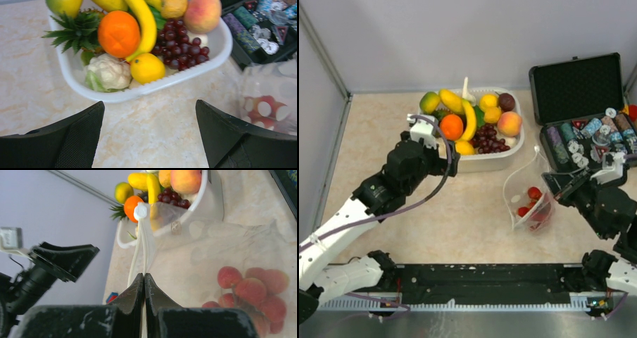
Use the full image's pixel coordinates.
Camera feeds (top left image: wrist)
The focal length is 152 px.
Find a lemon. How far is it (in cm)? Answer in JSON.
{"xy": [147, 68], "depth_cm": 28.0}
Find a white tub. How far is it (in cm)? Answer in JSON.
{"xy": [147, 89], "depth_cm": 25.7}
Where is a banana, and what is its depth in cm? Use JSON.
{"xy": [145, 24], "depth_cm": 30.4}
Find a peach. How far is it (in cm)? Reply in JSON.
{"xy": [202, 14], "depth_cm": 29.9}
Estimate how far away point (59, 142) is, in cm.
7.5
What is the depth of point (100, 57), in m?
0.33
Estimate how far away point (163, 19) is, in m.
0.35
